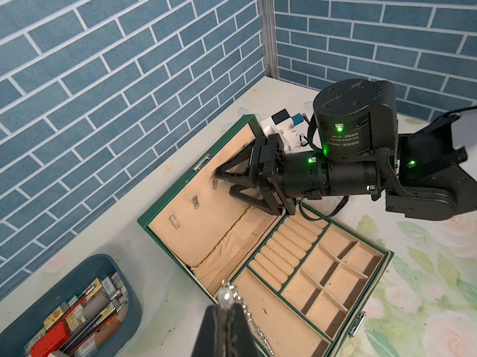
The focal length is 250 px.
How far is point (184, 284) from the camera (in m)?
0.469
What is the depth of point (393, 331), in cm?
35.6
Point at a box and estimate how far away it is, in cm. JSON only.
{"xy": [304, 269], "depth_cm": 38.2}
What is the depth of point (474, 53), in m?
0.476
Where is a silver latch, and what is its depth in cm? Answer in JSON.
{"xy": [361, 316], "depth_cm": 37.0}
